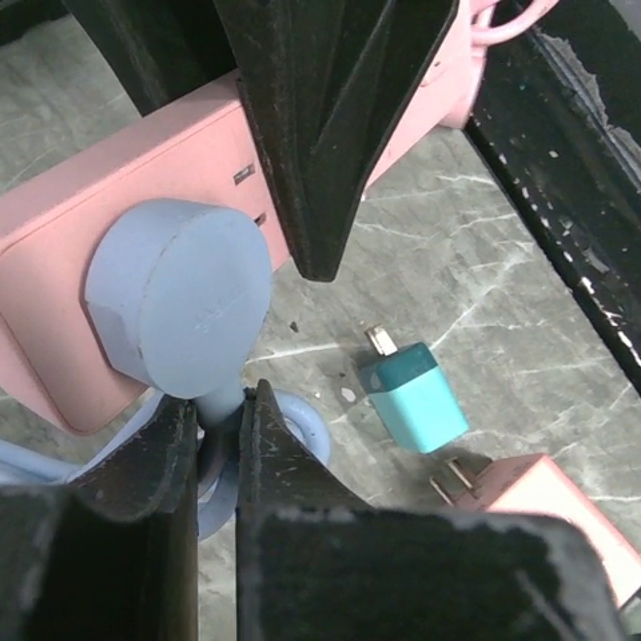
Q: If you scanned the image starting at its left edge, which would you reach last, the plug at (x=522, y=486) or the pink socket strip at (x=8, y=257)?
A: the plug
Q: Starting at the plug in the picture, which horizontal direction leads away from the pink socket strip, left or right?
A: right
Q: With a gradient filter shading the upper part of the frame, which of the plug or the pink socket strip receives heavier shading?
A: the pink socket strip
